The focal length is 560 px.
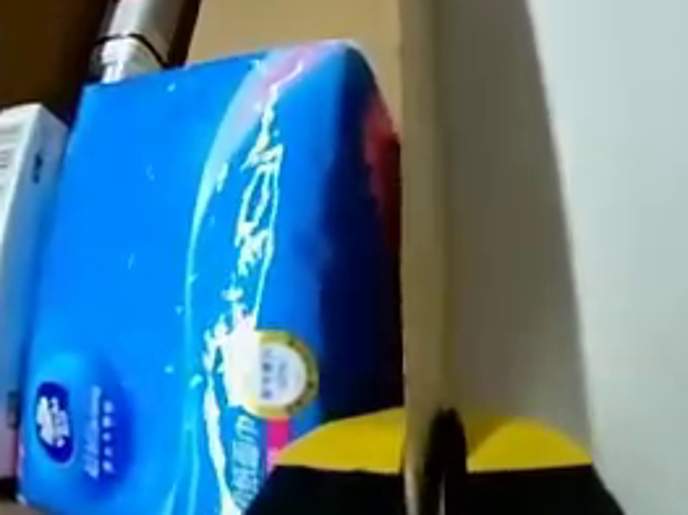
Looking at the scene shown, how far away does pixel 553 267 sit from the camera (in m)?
0.164

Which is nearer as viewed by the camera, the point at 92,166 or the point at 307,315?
the point at 307,315

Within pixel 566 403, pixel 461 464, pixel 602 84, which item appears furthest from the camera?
pixel 602 84

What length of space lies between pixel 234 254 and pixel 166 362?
0.032m

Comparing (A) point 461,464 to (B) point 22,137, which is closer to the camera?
(A) point 461,464

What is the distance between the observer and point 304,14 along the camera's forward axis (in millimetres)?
220

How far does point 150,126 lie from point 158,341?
6.4 centimetres

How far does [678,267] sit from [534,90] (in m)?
0.081

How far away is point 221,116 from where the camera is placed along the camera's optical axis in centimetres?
14.7

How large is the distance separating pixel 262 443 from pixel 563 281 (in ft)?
0.333

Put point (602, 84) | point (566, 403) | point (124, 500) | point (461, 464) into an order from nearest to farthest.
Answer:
point (461, 464), point (124, 500), point (566, 403), point (602, 84)

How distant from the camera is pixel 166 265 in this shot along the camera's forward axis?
0.138 metres

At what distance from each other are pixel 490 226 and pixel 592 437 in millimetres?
75

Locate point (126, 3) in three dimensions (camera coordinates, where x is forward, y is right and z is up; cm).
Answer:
(21.8, -10.2, 10.9)

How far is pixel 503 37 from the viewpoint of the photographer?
0.192 meters

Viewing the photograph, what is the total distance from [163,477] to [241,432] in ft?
0.085

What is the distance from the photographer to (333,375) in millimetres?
127

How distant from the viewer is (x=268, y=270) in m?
0.130

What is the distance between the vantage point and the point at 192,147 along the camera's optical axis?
0.481 feet

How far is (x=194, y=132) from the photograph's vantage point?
14.8cm

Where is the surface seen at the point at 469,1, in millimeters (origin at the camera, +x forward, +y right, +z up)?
(202, 50, 103)

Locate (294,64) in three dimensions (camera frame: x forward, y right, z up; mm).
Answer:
(147, -15, 53)

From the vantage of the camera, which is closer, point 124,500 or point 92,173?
point 124,500
